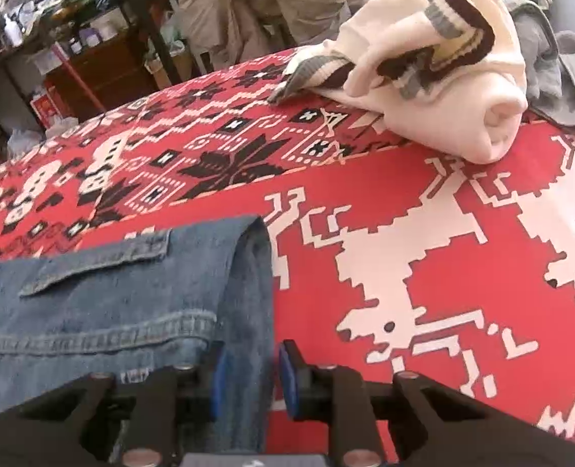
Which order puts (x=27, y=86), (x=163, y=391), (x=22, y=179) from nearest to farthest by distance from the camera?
(x=163, y=391) → (x=22, y=179) → (x=27, y=86)

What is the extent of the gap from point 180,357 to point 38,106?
83.85 inches

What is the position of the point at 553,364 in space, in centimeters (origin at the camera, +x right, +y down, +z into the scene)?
(12.3, 5.6, 13.2)

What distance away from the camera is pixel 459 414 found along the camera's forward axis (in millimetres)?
68

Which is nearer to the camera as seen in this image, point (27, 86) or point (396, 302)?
point (396, 302)

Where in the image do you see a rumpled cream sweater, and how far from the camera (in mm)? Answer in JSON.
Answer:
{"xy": [443, 79], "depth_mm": 200}

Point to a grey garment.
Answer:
(564, 73)

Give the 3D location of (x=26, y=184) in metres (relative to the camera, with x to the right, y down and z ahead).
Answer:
(-0.359, -0.075, 0.429)

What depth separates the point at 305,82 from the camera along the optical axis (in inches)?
13.01

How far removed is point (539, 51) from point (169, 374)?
1.131 feet

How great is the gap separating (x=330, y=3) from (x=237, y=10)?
28.6cm

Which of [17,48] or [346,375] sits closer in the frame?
[346,375]

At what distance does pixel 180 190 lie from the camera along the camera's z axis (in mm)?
300

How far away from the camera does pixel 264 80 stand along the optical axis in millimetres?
424

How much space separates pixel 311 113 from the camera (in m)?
0.332

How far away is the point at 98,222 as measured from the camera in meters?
0.302

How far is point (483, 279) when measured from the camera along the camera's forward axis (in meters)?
0.173

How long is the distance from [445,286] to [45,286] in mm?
238

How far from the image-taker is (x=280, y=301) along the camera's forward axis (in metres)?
0.197
